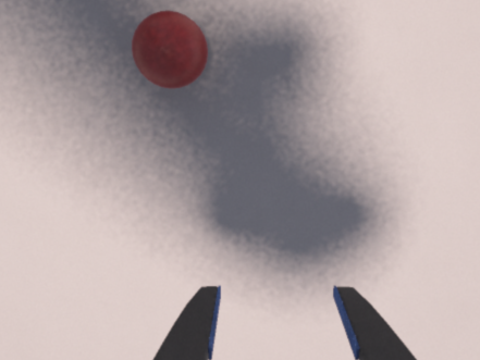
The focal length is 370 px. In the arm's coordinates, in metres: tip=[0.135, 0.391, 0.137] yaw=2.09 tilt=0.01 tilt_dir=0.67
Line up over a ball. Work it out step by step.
Ball: at (169, 49)
Going straight down, the gripper lands at: (267, 202)
Error right in the picture ≈ -0.051 m
Error up in the picture ≈ 0.094 m
Picture right, in the arm's axes = (cos(yaw), sin(yaw)) = (cos(2.09), sin(2.09)) = (-0.496, 0.868)
Picture up, in the arm's axes = (-sin(yaw), cos(yaw)) = (-0.868, -0.496)
Move = error right * picture right + error up * picture up = -0.051 * (-0.496, 0.868) + 0.094 * (-0.868, -0.496) = (-0.056, -0.091) m
Target = tip + move = (0.135, 0.391) + (-0.056, -0.091) = (0.079, 0.300) m
Length of the move = sqrt((-0.056)^2 + (-0.091)^2) = 0.107 m
Lined up before moving (within 0.02 m)? 0.107 >= 0.02, so no
